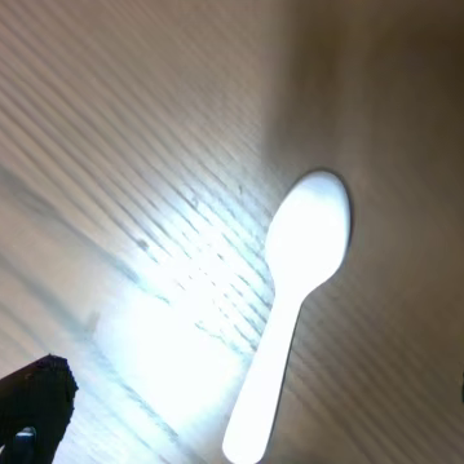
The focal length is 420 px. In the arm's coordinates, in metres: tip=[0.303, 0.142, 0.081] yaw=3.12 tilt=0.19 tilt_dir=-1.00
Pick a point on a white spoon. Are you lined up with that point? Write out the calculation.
White spoon: pixel (308, 235)
Going straight down, the gripper lands at: (285, 246)
Offset right in the picture ≈ 0.010 m
Offset up in the picture ≈ 0.005 m
Picture right, in the arm's axes = (cos(yaw), sin(yaw)) = (cos(3.12), sin(3.12)) = (-1.000, 0.022)
Picture up, in the arm's axes = (-sin(yaw), cos(yaw)) = (-0.022, -1.000)
Move = offset right · picture right + offset up · picture up = 0.010 · (-1.000, 0.022) + 0.005 · (-0.022, -1.000) = (-0.010, -0.005) m
Target = tip + move = (0.303, 0.142) + (-0.010, -0.005) = (0.293, 0.137) m
Length of the move = √((-0.010)² + (-0.005)²) = 0.011 m
Lined up (within 0.02 m)? 0.011 < 0.02, so yes
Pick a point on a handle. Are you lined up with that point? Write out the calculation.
Handle: pixel (256, 405)
Going straight down, the gripper lands at: (285, 246)
Offset right in the picture ≈ -0.013 m
Offset up in the picture ≈ -0.087 m
Picture right, in the arm's axes = (cos(yaw), sin(yaw)) = (cos(3.12), sin(3.12)) = (-1.000, 0.022)
Picture up, in the arm's axes = (-sin(yaw), cos(yaw)) = (-0.022, -1.000)
Move = offset right · picture right + offset up · picture up = -0.013 · (-1.000, 0.022) + (-0.087) · (-0.022, -1.000) = (0.015, 0.087) m
Target = tip + move = (0.303, 0.142) + (0.015, 0.087) = (0.318, 0.229) m
Length of the move = √(0.015² + 0.087²) = 0.088 m
Lined up (within 0.02 m)? 0.088 ≥ 0.02, so no
